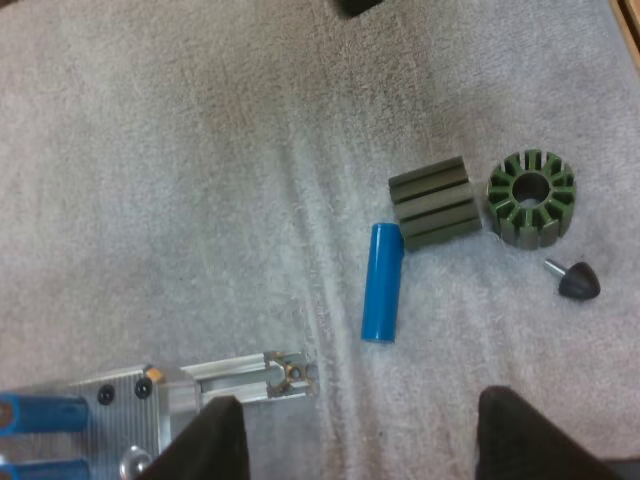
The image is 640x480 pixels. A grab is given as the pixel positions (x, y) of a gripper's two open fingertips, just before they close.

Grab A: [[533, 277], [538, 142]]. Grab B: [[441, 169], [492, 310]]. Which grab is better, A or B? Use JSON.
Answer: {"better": "A", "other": "slips"}

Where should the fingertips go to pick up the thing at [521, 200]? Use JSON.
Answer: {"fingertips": [[527, 289], [534, 131]]}

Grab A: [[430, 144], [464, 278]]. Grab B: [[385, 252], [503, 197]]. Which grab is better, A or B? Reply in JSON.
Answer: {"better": "A", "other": "blocked"}

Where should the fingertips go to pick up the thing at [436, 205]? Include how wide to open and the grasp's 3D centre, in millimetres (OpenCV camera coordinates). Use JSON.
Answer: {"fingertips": [[422, 147], [463, 277]], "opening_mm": 79, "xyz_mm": [60, -22, 332]}

